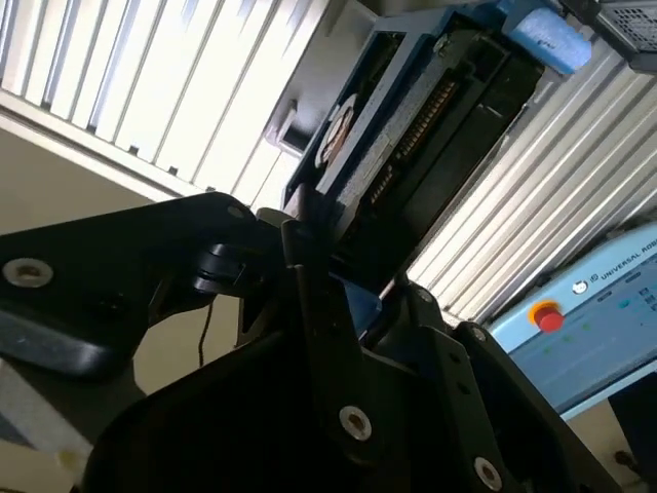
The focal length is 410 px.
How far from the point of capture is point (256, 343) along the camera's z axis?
8.2cm

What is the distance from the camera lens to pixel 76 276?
0.231 ft

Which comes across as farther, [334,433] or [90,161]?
[90,161]

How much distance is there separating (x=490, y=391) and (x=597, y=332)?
50.5 cm

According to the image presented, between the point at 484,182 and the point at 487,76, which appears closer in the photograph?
the point at 487,76

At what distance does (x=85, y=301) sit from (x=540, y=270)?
1.697 feet

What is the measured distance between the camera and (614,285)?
471mm

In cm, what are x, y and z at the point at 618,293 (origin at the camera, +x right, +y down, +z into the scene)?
(34.4, 5.7, 47.6)

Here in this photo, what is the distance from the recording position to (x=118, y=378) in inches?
2.65

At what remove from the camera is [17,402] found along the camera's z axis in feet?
0.198

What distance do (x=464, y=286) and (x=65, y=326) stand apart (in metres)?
0.481

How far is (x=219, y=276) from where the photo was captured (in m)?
0.103

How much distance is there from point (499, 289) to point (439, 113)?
0.439 m

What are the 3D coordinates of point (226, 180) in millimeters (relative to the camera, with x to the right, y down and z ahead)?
(-103, -66, 410)

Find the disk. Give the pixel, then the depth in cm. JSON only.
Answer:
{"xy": [411, 113], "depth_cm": 11.3}

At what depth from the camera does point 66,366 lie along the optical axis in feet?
0.204

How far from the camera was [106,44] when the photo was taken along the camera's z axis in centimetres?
34.5

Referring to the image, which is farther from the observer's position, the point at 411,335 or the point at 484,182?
the point at 484,182
